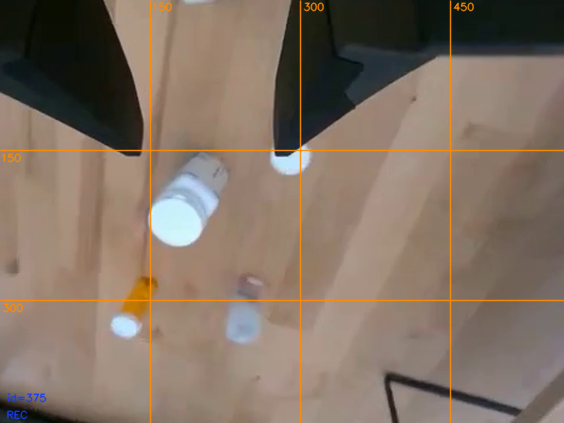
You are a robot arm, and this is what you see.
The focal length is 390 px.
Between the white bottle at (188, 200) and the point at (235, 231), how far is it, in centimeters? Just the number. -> 10.5
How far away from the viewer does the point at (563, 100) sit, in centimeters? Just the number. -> 29.6
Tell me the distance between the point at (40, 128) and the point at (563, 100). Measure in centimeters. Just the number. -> 41.7
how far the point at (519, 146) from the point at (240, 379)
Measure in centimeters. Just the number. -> 36.8
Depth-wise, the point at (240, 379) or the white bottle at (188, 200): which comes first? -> white bottle at (188, 200)
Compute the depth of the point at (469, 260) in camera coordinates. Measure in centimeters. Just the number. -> 36.3
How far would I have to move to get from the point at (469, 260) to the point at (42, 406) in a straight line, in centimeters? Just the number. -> 57.5
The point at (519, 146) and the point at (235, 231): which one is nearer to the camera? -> point at (519, 146)
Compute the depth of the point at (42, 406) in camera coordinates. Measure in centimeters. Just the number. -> 51.5
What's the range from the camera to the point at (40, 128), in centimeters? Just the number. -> 32.3
